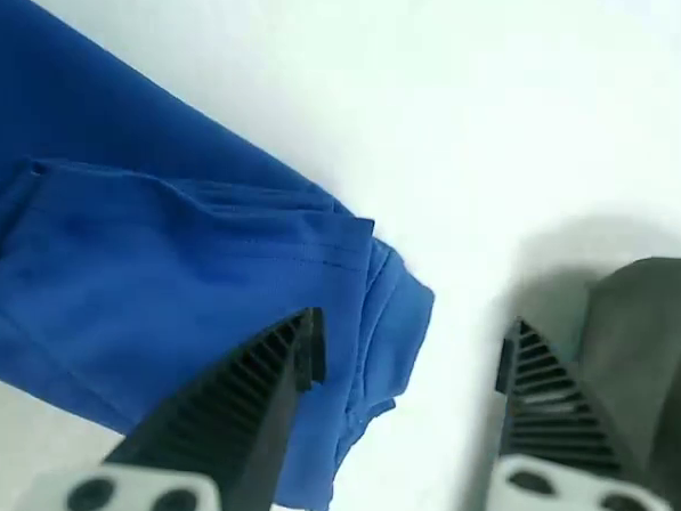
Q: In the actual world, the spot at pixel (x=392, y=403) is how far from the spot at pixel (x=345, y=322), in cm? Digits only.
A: 4.8
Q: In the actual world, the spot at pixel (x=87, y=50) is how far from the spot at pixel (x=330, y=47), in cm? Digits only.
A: 8.6
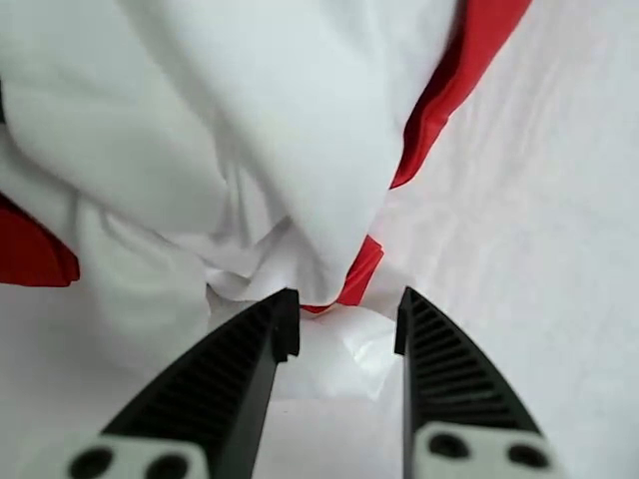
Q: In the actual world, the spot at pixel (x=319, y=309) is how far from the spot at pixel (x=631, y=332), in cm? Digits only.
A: 13.1
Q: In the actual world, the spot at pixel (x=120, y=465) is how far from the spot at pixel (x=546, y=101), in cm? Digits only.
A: 15.5
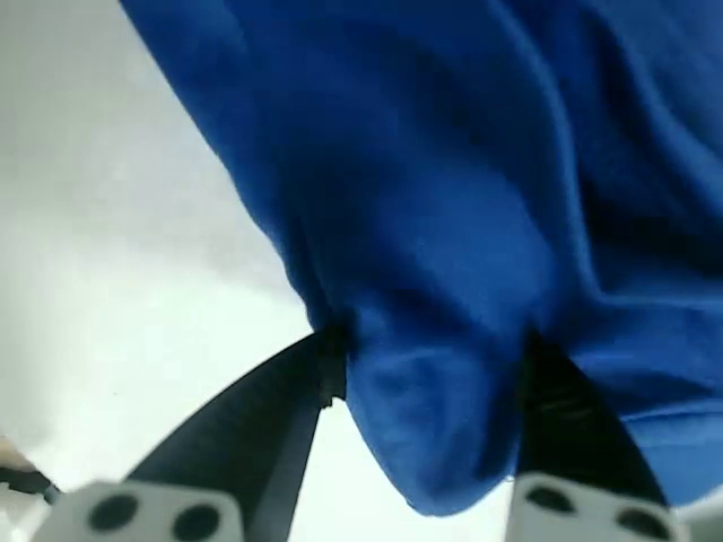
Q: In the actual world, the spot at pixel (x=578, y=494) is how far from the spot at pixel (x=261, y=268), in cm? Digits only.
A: 8.8
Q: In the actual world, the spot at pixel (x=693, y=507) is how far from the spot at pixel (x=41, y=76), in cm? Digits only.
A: 20.4
